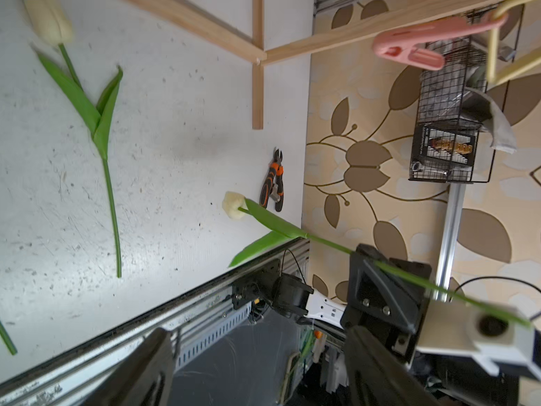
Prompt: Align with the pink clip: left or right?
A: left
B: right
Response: B

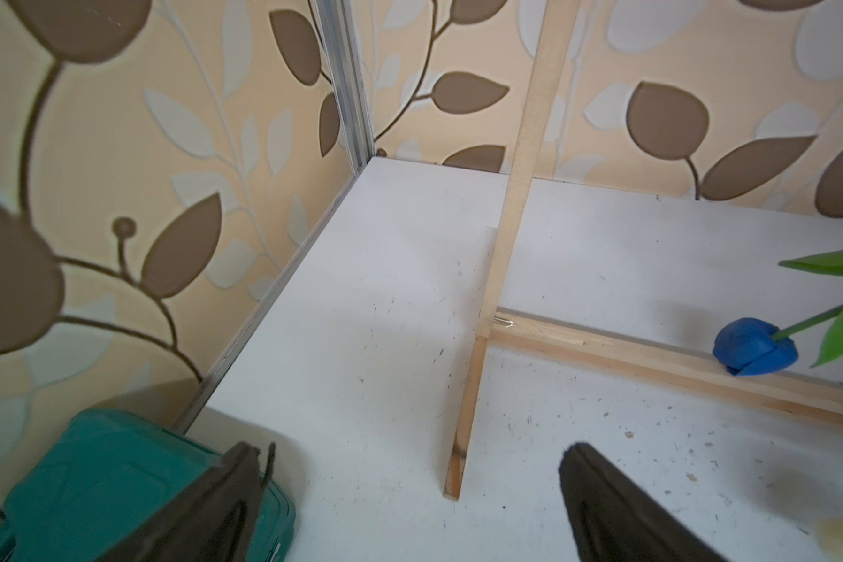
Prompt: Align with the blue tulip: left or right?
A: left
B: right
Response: B

